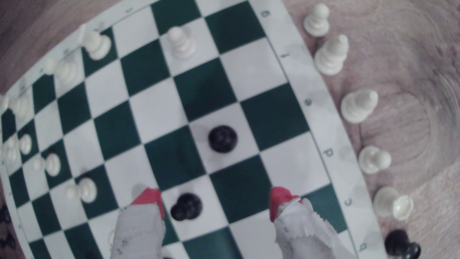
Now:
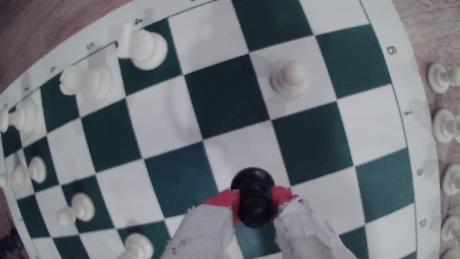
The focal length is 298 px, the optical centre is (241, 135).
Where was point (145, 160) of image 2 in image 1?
[94, 119]
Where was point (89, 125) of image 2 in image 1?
[62, 103]
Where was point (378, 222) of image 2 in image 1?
[276, 152]
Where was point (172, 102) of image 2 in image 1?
[111, 77]
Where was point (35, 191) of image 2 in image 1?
[22, 163]
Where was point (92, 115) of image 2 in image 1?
[64, 96]
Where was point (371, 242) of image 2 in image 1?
[274, 173]
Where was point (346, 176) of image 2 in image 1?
[234, 111]
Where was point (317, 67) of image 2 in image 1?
[205, 37]
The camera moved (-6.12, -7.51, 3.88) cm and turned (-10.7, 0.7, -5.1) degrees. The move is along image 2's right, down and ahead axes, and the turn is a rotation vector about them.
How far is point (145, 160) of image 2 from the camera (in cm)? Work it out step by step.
In image 1: (94, 119)
Lens distortion: too large to triangulate
Estimated depth ≈ 16.1 cm
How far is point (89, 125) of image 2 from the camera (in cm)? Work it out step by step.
In image 1: (62, 103)
Lens distortion: too large to triangulate
Estimated depth ≈ 16.2 cm
